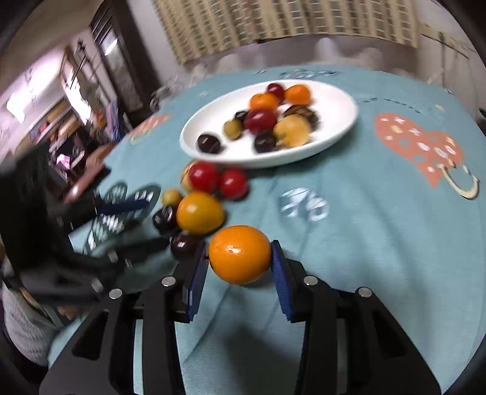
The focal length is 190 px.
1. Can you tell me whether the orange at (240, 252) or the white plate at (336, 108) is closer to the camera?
I'd say the orange.
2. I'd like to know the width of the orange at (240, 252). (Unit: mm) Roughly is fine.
Maybe 36 millimetres.
